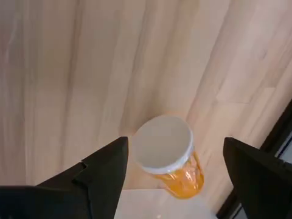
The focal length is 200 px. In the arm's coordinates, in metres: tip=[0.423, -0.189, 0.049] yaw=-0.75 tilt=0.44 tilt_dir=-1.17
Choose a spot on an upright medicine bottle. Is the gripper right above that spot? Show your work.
Upright medicine bottle: at (166, 154)
Spot straight below the gripper: (149, 106)
Error right in the picture: about -0.003 m
Error up in the picture: about -0.015 m
Picture right, in the arm's axes = (cos(yaw), sin(yaw)) = (cos(-0.75), sin(-0.75)) = (0.732, -0.682)
Picture up, in the arm's axes = (-sin(yaw), cos(yaw)) = (0.682, 0.732)
Move = error right * picture right + error up * picture up = -0.003 * (0.732, -0.682) + (-0.015) * (0.682, 0.732) = (-0.012, -0.009) m
Goal = tip + move = (0.423, -0.189) + (-0.012, -0.009) = (0.411, -0.198) m
Distance to move = sqrt((-0.012)^2 + (-0.009)^2) = 0.015 m
Lined up (within 0.02 m)? 0.015 < 0.02, so yes
